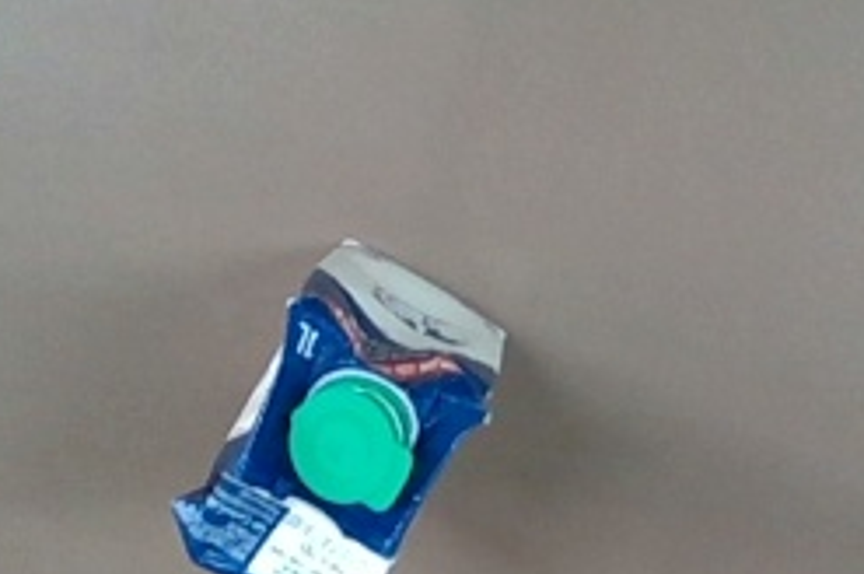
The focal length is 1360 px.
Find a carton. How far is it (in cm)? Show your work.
Location: (351, 439)
Edge pixels: (258, 389), (433, 491)
Size in pixels = √((433 − 258)² + (491 − 389)²) = 203 px
Actual size ≈ 5.5 cm
Depth = focal length × actual size / size in pixels = 1360 × 5.5 / 203 = 36.8 cm
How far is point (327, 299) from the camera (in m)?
0.389
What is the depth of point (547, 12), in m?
0.526
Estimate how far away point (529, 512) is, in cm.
55.6
